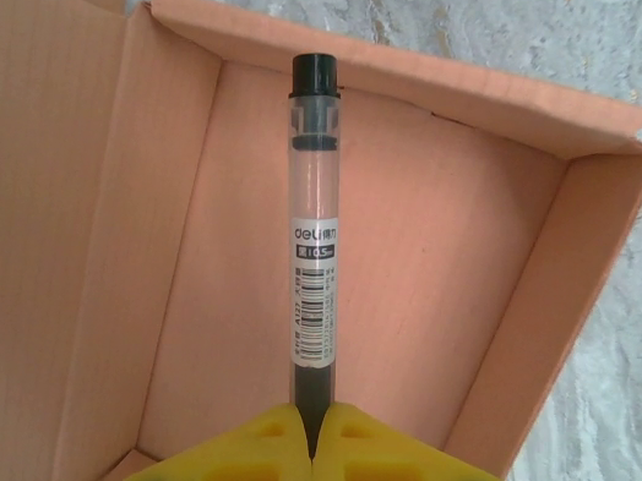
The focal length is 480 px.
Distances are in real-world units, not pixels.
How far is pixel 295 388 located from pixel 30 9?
0.078 metres

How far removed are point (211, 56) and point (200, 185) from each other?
0.039 meters

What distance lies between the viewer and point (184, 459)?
0.069m

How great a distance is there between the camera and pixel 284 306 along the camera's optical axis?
5.95 inches

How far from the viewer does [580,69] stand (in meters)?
0.122

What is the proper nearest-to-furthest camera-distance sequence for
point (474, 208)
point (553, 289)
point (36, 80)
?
point (36, 80), point (553, 289), point (474, 208)

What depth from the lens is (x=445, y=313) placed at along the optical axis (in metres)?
0.139

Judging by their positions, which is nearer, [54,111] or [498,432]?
[54,111]

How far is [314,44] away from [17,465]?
0.388ft

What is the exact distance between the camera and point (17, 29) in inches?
3.01

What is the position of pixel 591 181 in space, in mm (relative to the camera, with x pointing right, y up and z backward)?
(61, 13, -110)

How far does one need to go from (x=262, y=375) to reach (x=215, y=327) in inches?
0.88

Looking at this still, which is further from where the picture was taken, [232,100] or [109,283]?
[232,100]

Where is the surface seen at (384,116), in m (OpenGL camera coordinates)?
(0.017, 0.034, -0.135)

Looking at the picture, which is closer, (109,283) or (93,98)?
(93,98)

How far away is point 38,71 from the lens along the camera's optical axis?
0.082 m

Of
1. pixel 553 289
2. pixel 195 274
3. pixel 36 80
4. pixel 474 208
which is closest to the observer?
pixel 36 80

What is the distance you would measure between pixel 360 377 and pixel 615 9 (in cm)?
11.8

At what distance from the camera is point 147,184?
0.410 ft

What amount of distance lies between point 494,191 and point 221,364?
102 mm

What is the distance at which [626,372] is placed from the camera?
0.131m

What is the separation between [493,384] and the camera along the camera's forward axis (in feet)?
0.409

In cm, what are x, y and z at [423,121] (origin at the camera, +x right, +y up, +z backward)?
(2.8, 3.2, -13.2)
